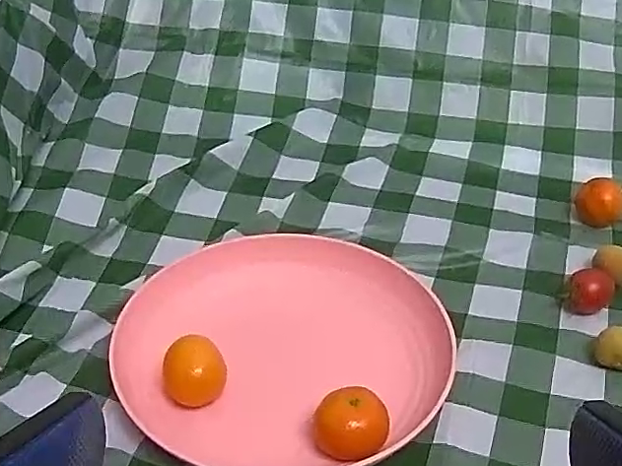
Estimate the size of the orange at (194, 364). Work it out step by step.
Real size ≈ 4.0 cm
Opposite edges: (194, 334), (194, 407)
Size in pixels = 407 - 334 = 73 px
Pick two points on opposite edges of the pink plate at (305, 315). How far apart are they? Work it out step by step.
Real size ≈ 19.6 cm
Opposite edges: (109, 359), (455, 359)
Size in pixels = 455 - 109 = 346 px
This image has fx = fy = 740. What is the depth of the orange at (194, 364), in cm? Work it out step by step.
Depth = focal length · real size / size in pixels = 740 · 4.0 / 73 = 40.5 cm
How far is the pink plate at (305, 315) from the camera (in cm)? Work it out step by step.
Depth = focal length · real size / size in pixels = 740 · 19.6 / 346 = 41.9 cm
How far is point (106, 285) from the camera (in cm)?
48.2
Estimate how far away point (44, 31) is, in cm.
56.4
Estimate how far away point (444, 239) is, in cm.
52.7
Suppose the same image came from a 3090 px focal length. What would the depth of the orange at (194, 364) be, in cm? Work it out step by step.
Depth = focal length · real size / size in pixels = 3090 · 4.0 / 73 = 169.3 cm
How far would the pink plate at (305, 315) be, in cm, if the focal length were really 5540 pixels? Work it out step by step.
Depth = focal length · real size / size in pixels = 5540 · 19.6 / 346 = 313.8 cm
